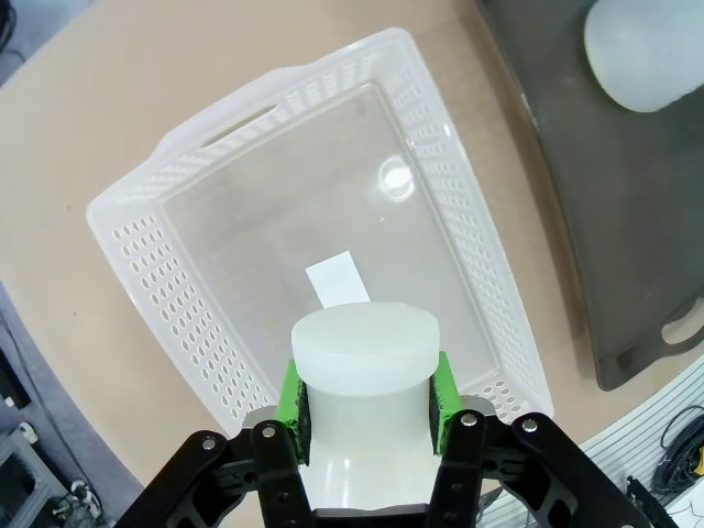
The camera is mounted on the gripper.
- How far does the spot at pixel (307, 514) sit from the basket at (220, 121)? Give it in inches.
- About 7.4 inches
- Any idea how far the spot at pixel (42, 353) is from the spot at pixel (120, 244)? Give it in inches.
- About 8.3 inches
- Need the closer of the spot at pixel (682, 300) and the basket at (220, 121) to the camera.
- The basket at (220, 121)
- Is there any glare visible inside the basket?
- Yes, a bright round reflection
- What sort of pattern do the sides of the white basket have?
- Rows of small holes
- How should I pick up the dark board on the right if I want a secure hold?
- Grip it by the handle cutout
